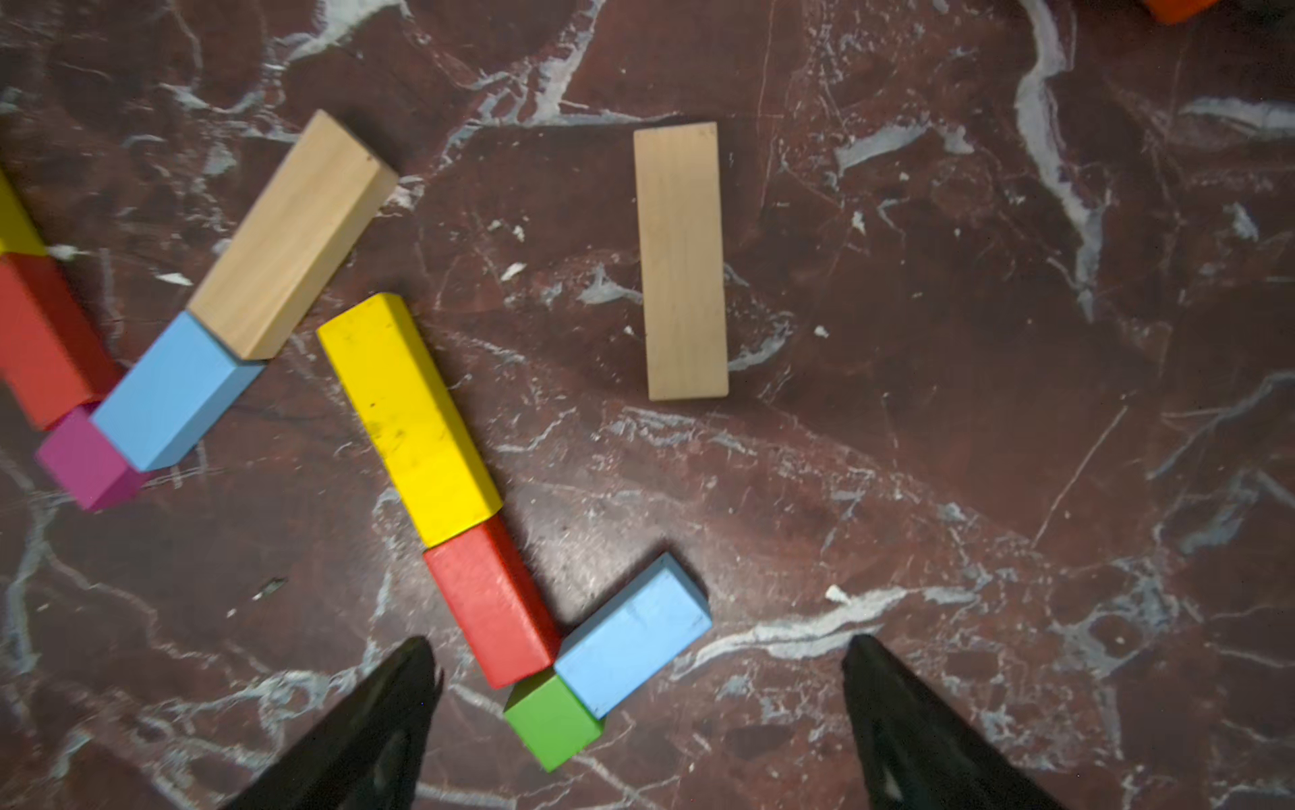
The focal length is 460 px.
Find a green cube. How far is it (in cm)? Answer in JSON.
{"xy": [554, 719], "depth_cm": 18.5}
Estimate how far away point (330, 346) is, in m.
0.174
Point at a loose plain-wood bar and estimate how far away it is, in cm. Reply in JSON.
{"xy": [681, 261], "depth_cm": 16.5}
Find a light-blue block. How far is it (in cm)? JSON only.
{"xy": [633, 634], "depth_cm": 18.0}
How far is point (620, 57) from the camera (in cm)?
17.2
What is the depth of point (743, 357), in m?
0.181
